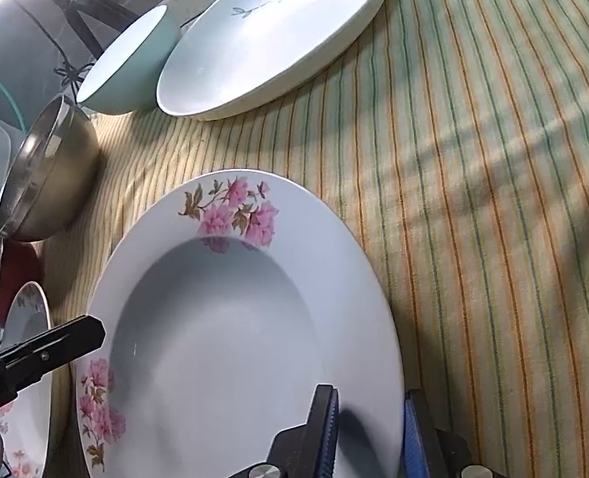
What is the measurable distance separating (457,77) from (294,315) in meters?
0.133

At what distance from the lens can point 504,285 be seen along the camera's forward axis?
0.420 ft

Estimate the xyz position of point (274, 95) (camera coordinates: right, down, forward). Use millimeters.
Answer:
(-13, -78, 208)

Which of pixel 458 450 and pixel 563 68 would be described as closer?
pixel 458 450

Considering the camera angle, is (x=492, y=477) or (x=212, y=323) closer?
(x=492, y=477)

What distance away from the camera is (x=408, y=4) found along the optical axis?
210mm

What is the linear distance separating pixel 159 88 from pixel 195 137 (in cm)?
5.0

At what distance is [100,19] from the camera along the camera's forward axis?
374 millimetres

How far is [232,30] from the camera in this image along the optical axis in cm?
30.0

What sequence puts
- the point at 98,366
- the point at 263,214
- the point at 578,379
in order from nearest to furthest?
the point at 578,379 → the point at 263,214 → the point at 98,366

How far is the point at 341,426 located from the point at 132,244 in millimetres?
154

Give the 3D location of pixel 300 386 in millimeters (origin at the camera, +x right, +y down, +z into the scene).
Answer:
(1, 56, 146)

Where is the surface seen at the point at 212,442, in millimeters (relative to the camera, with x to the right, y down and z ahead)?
(-40, 89, 163)

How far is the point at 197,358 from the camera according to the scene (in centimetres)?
18.3

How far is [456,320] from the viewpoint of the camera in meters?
0.133

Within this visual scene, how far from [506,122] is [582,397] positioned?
11.4cm

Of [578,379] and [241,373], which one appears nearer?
[578,379]

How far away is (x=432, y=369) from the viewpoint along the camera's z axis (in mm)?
131

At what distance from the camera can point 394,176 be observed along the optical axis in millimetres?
170

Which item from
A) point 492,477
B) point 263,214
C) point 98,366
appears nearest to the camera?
point 492,477

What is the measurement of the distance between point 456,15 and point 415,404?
201 mm

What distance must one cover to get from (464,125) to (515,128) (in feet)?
0.074

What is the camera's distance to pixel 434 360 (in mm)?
132
